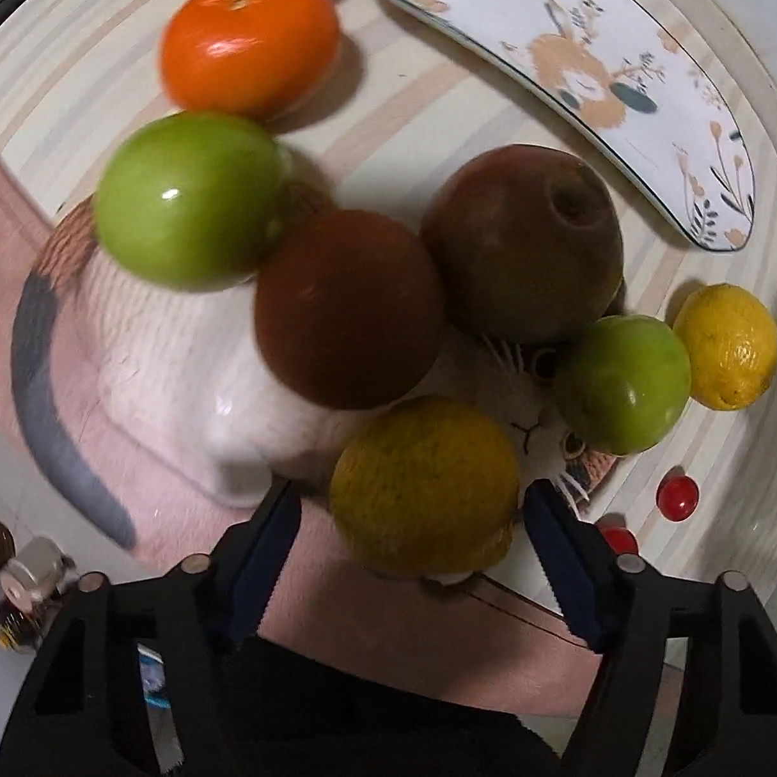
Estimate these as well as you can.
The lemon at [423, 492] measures five centimetres across.
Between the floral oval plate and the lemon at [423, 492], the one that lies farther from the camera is the floral oval plate.
